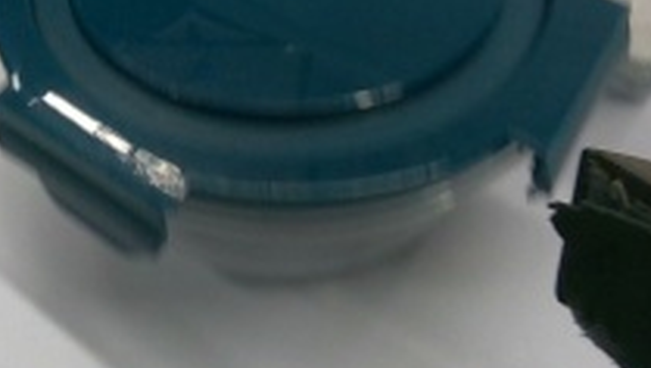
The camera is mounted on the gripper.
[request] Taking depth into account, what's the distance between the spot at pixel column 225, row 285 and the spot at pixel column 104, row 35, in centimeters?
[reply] Roughly 8.0 centimetres
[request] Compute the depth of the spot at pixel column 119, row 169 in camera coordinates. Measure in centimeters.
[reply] Roughly 13.3 centimetres
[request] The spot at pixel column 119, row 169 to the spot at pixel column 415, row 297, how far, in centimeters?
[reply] Roughly 9.6 centimetres
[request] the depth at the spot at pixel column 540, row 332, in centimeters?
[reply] Roughly 19.4 centimetres
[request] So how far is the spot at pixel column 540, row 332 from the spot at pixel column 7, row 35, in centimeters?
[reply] Roughly 15.5 centimetres
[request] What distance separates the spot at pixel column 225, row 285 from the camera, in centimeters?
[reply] Roughly 19.2 centimetres
